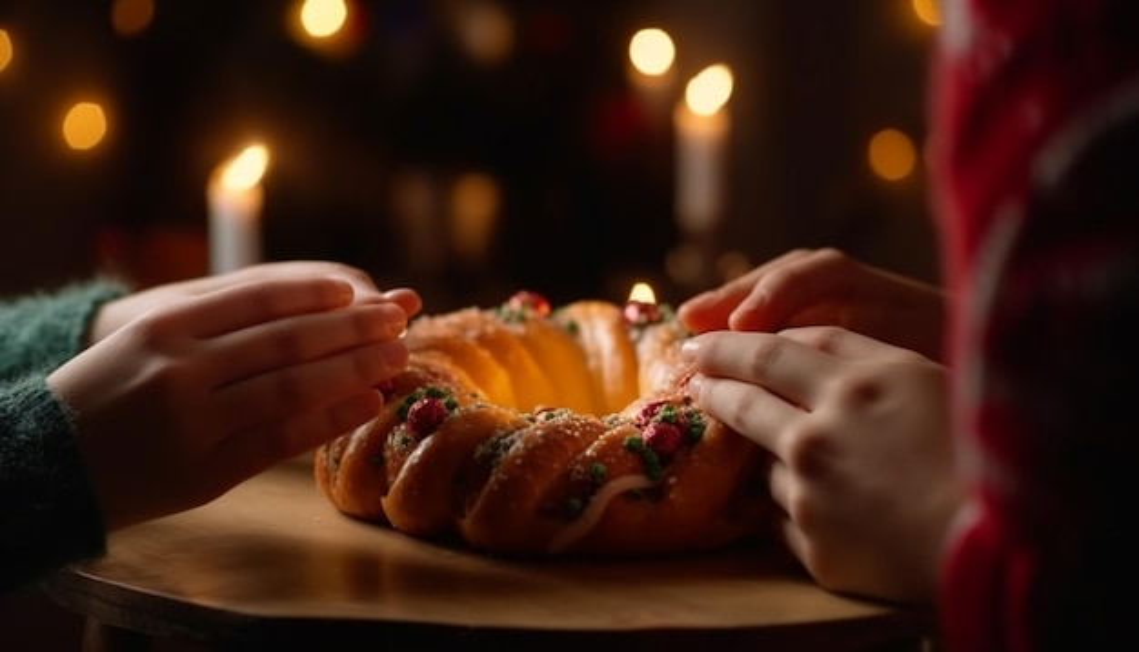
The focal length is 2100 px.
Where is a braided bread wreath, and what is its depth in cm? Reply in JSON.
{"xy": [548, 438], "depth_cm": 91.4}
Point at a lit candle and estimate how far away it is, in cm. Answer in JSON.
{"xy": [703, 150], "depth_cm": 174.3}
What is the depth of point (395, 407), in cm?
97.5
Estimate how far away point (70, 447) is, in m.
0.867
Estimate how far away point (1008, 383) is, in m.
0.710
